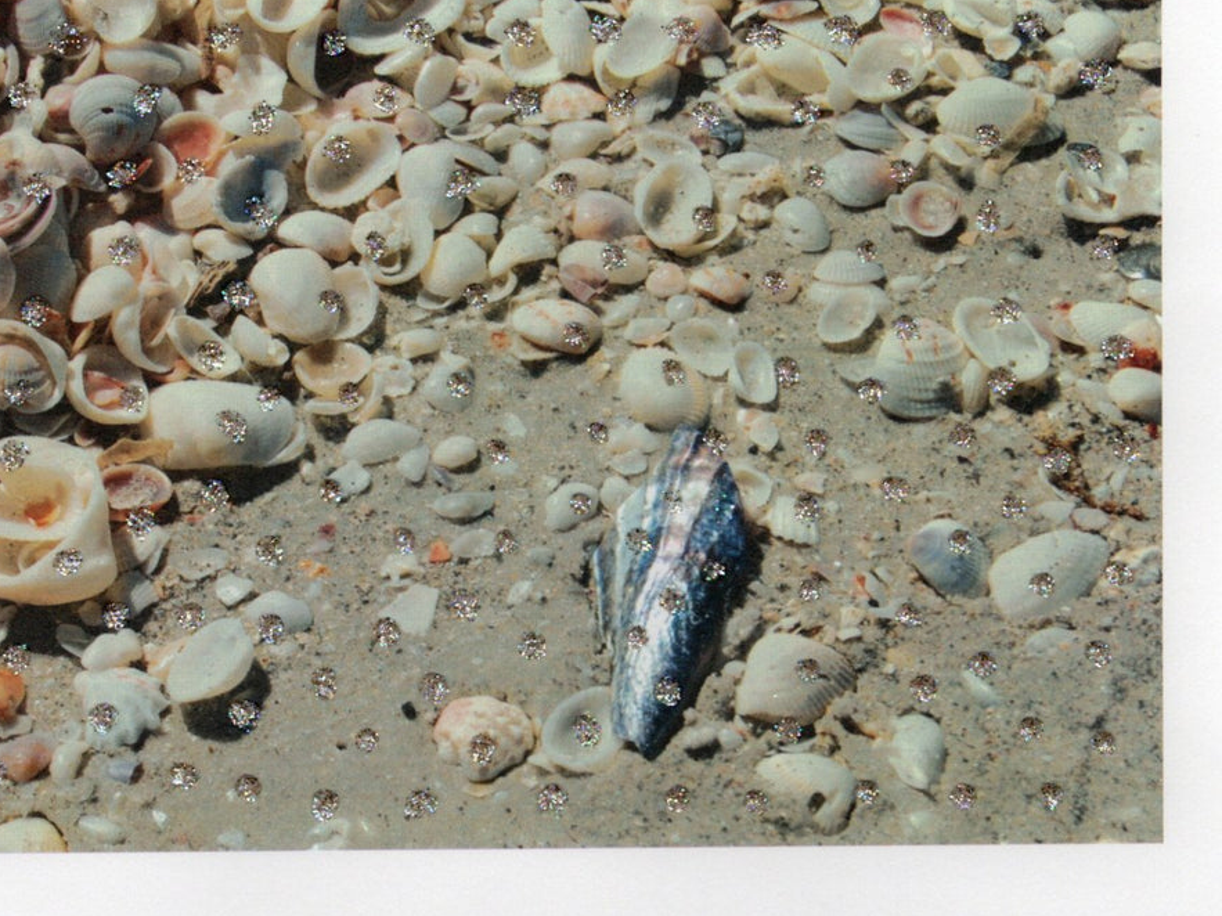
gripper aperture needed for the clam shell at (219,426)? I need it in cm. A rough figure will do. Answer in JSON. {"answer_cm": 2}
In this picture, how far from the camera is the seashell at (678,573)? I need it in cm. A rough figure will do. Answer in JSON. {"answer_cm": 29}
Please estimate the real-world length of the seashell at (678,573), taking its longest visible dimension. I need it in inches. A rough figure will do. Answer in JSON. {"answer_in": 3}
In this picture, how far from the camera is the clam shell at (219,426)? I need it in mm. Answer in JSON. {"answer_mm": 288}
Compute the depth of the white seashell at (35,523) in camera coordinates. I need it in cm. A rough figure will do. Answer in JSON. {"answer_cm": 29}
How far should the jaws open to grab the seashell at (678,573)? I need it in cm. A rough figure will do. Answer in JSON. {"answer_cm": 3}
